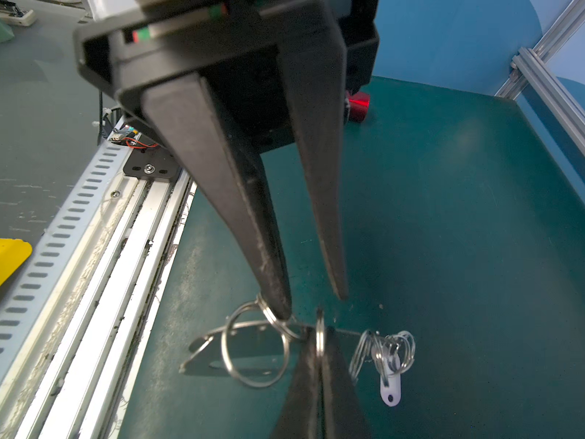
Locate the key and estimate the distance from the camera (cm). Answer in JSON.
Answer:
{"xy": [389, 383], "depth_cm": 26.9}

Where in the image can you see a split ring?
(320, 326)

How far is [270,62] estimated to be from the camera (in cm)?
7.7

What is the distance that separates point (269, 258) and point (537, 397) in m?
0.40

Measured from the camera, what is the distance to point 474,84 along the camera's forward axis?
1.928 feet

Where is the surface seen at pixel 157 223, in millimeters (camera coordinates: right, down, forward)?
(-175, 3, 341)

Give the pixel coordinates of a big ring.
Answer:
(258, 384)

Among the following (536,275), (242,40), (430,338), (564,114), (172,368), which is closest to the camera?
(242,40)

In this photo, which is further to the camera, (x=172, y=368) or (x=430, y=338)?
(x=430, y=338)

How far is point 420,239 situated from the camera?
0.36 meters

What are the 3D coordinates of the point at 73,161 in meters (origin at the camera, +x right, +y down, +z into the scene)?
(-0.302, -0.077, 0.365)

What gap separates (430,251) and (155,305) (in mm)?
363

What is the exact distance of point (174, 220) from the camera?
1.162ft

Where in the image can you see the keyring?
(226, 353)

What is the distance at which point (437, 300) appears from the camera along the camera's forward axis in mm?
319

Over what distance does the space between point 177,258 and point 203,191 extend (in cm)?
26.8

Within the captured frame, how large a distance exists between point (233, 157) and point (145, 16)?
48 millimetres

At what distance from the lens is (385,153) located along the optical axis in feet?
1.43

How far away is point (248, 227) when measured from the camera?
0.267 feet

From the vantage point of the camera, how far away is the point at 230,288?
1.005 feet
